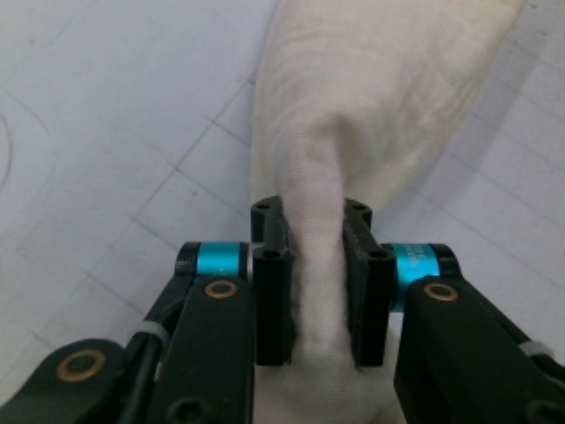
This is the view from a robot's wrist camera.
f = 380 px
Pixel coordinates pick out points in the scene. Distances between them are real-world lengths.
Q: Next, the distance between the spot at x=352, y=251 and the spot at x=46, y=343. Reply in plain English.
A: About 0.083 m apart.
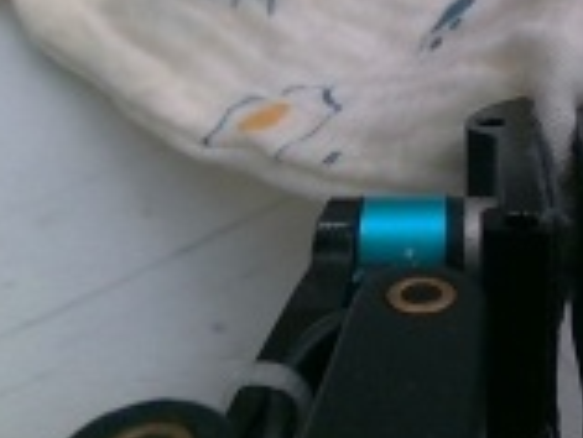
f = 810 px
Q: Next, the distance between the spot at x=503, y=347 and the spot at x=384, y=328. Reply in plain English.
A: About 0.019 m apart.
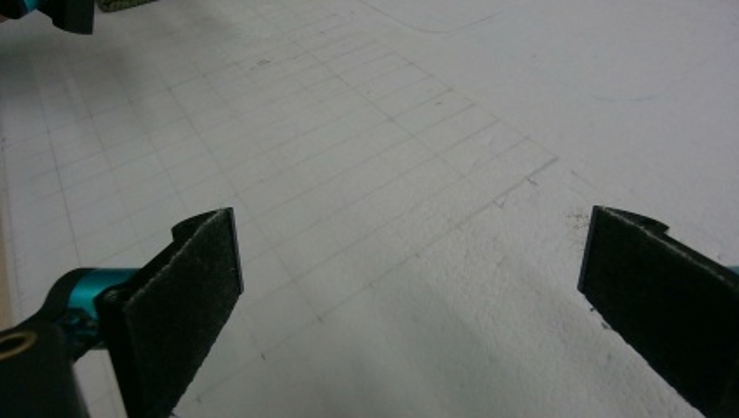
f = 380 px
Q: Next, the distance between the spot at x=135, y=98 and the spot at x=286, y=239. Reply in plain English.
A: About 0.161 m apart.
